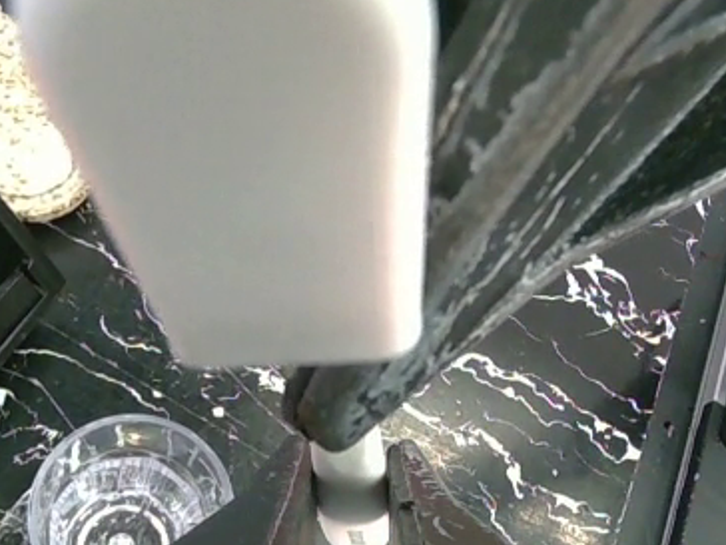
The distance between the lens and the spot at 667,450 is fifty-three centimetres.
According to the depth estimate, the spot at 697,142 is eight centimetres from the camera.
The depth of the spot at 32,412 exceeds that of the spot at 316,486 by twenty-eight centimetres.
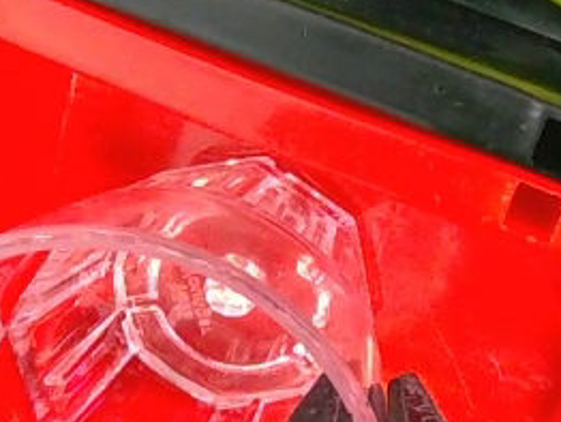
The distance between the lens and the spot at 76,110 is twenty-one centimetres.
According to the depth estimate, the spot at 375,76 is eleven centimetres from the camera.
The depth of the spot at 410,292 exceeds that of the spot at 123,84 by seven centimetres.
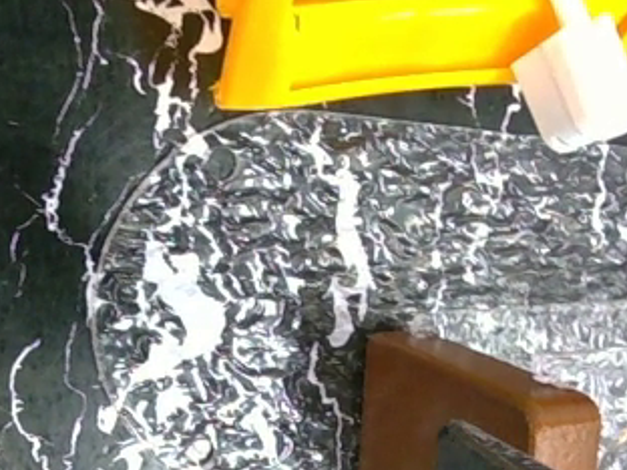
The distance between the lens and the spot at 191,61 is twenty-one centimetres.
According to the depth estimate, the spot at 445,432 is fourteen centimetres from the camera.
